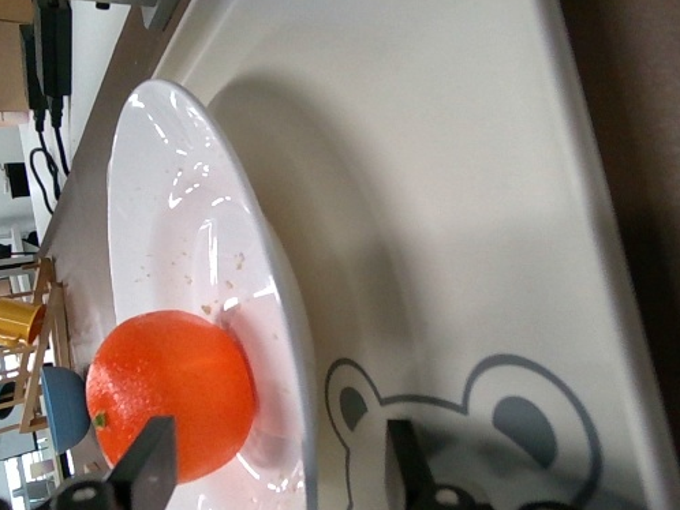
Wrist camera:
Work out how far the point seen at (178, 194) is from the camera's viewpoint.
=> about 255 mm
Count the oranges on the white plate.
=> There is one orange on the plate.
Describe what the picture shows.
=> A sideways close-up shows an orange on a glossy white plate resting on a cream tray with a cartoon animal outline, with dark gripper fingers at the edge and a wooden rack, a yellow cup, a blue bowl and black cables in the background.
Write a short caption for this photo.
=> An orange sits on a white plate with crumbs, on a pale tray with a cartoon bear drawing.
